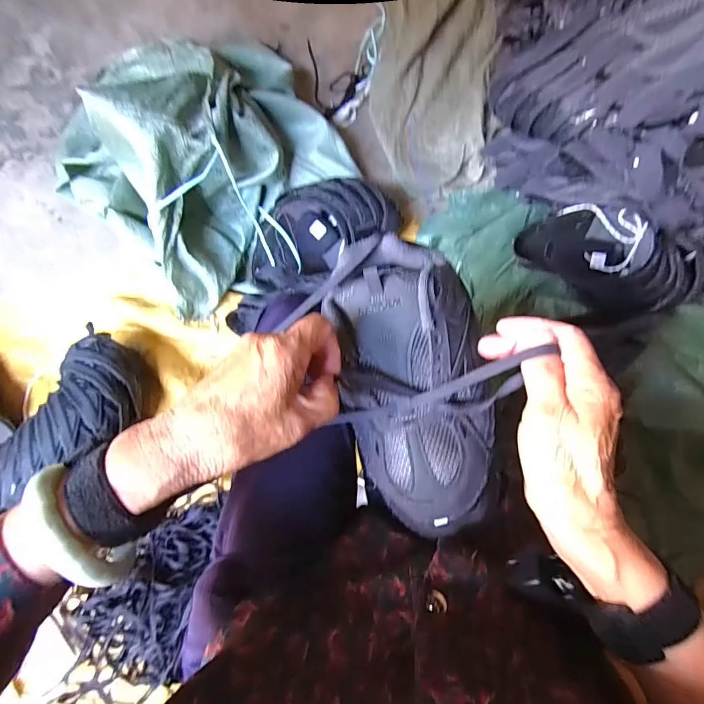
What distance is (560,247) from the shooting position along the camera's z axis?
0.784 metres

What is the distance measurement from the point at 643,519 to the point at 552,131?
2.552 ft

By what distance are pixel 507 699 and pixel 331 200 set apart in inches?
28.72

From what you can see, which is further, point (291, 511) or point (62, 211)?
point (62, 211)

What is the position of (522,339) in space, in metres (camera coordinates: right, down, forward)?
(0.121, -0.009, 0.282)

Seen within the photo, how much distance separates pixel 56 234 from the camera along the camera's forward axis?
3.037 feet

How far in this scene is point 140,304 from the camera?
31.95 inches

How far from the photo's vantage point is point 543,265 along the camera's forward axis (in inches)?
31.40

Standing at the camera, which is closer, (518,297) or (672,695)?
(672,695)

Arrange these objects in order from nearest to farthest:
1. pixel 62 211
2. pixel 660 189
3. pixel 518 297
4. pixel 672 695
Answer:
pixel 672 695 < pixel 660 189 < pixel 518 297 < pixel 62 211

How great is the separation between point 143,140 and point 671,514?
1.169 metres

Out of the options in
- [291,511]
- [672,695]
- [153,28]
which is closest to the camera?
[672,695]

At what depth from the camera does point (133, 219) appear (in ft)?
2.467

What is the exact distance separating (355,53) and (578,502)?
1.166 m

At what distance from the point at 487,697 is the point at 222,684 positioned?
140mm

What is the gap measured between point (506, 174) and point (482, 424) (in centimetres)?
76.2

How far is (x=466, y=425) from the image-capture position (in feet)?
1.055

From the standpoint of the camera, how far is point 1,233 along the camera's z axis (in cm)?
91.9

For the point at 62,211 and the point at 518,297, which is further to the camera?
the point at 62,211

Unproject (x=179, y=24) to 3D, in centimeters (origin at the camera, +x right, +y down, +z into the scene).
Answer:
(-45.5, -86.5, 105.0)

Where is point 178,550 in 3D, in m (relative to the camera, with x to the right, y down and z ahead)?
(-0.311, 0.356, 0.713)

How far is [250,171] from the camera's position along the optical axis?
2.690ft

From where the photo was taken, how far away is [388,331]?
318 millimetres
